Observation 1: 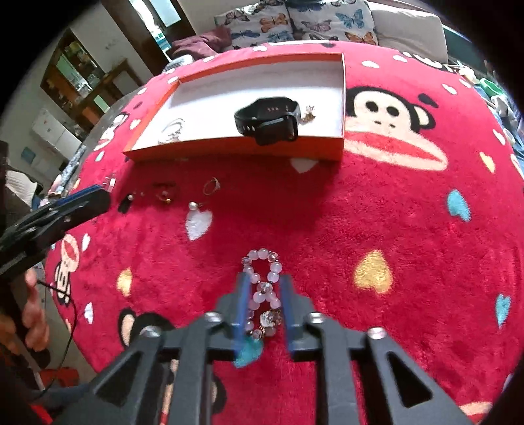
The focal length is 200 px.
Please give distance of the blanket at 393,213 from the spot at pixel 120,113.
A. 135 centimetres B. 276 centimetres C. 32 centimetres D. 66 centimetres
D
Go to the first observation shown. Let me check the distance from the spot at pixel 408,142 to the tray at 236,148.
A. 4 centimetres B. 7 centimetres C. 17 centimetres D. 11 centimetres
C
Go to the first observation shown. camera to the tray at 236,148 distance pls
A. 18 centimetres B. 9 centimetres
A
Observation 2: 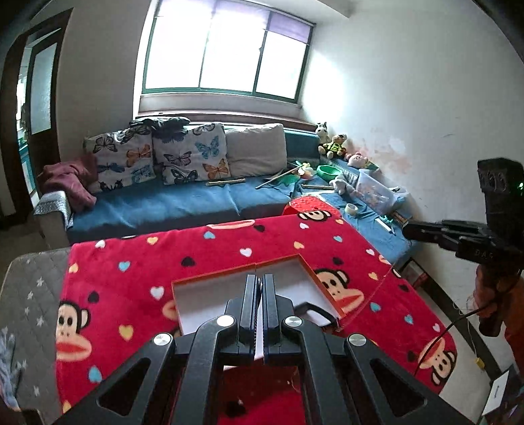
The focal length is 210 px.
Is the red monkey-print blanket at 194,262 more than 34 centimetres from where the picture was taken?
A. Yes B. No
A
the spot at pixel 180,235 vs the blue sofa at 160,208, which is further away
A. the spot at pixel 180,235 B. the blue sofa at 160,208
B
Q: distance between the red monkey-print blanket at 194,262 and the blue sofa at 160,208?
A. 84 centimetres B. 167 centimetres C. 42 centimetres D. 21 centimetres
A
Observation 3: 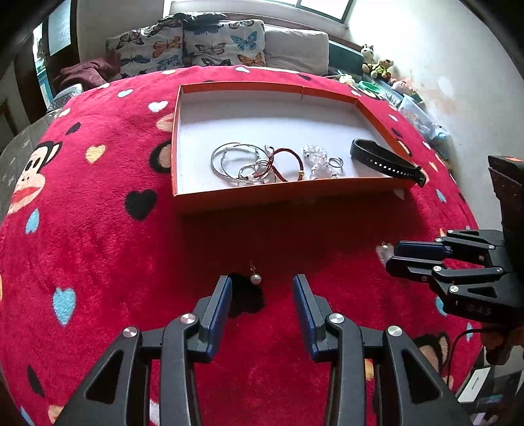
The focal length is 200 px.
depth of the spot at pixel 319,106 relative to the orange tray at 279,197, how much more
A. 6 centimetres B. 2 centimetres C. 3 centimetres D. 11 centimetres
D
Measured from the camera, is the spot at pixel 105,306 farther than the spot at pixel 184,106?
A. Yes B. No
B
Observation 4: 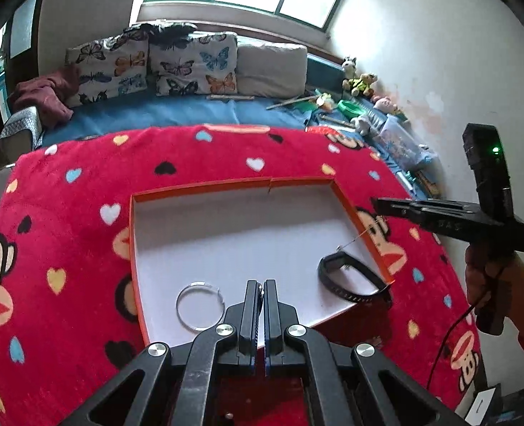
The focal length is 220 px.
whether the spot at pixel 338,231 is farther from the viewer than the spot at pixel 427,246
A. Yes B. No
B
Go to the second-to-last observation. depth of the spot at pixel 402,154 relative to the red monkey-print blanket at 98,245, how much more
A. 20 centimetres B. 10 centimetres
B
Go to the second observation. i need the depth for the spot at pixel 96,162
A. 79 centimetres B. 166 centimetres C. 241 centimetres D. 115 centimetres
D
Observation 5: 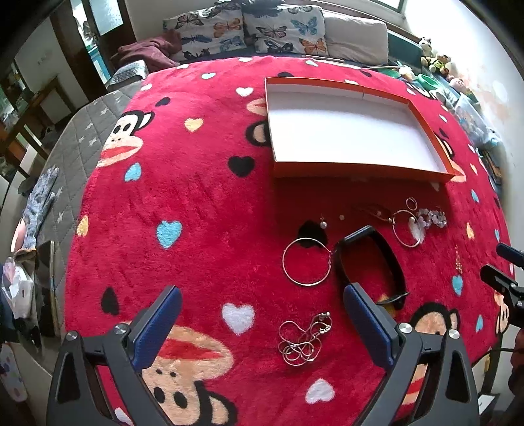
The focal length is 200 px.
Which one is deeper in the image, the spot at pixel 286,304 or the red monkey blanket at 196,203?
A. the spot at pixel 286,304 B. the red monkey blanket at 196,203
B
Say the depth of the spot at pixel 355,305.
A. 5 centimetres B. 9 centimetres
B
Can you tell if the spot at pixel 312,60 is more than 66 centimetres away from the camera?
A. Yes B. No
B
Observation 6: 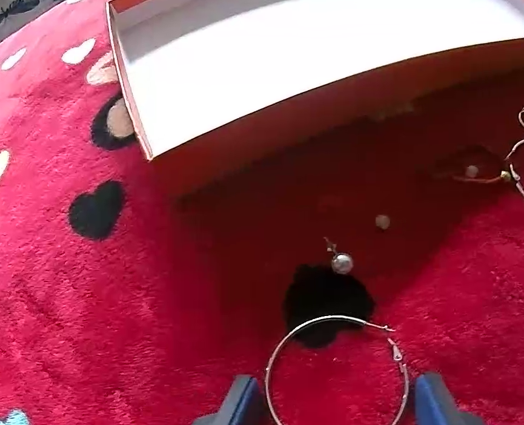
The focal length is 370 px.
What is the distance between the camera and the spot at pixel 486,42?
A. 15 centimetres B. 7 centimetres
A
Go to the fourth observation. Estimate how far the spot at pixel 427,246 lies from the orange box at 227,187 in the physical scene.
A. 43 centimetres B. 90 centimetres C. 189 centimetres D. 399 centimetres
A
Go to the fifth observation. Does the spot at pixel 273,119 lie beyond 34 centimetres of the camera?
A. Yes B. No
B
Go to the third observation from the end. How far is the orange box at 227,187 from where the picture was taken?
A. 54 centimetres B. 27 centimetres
B
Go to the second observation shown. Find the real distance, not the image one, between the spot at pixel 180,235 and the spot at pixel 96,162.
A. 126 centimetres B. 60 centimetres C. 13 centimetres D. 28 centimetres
A
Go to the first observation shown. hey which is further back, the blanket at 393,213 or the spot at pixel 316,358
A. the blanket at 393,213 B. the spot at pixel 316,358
A
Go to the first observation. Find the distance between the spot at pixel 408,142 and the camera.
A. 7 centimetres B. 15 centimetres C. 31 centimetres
B
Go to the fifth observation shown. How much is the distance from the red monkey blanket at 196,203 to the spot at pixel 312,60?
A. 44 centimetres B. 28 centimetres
A
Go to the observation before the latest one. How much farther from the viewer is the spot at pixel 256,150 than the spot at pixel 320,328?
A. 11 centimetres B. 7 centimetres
B
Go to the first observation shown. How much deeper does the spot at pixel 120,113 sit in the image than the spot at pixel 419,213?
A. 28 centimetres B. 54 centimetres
A
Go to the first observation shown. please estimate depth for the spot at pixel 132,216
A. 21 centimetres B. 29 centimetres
A
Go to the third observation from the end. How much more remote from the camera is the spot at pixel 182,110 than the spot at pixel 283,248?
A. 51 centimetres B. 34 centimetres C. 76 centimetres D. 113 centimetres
C
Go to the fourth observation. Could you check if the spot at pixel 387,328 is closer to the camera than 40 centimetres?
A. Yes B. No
A
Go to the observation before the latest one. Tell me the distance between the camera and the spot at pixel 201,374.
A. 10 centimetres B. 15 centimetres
B
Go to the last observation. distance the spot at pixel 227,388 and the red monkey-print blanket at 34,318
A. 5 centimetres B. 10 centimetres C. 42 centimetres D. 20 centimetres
B
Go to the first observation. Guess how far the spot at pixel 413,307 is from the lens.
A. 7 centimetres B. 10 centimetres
B
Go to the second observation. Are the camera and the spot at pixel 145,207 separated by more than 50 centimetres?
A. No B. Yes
B
